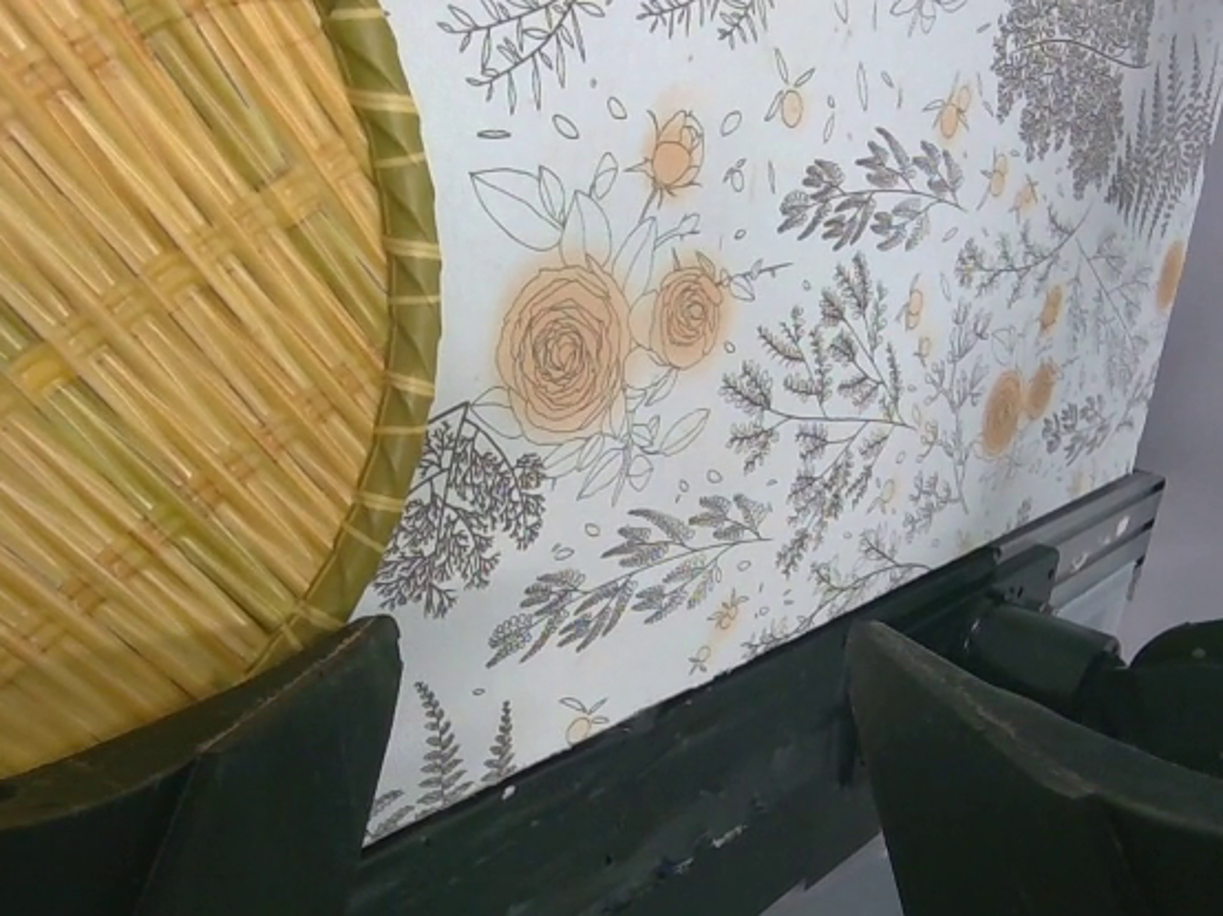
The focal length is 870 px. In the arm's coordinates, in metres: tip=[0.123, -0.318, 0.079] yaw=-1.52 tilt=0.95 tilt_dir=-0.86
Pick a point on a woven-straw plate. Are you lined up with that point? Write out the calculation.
Woven-straw plate: at (140, 376)
Spot straight below the gripper: (421, 557)
Error right in the picture ≈ -0.053 m
Error up in the picture ≈ 0.047 m
Picture right, in the arm's axes = (cos(yaw), sin(yaw)) = (cos(-1.52), sin(-1.52)) = (0.051, -0.999)
Picture up, in the arm's axes = (-sin(yaw), cos(yaw)) = (0.999, 0.051)
Move = error right · picture right + error up · picture up = -0.053 · (0.051, -0.999) + 0.047 · (0.999, 0.051) = (0.044, 0.055) m
New position = tip + move = (0.123, -0.318) + (0.044, 0.055) = (0.167, -0.263) m
Distance to move = √(0.044² + 0.055²) = 0.070 m
Lined up (within 0.02 m)? 0.070 ≥ 0.02, so no
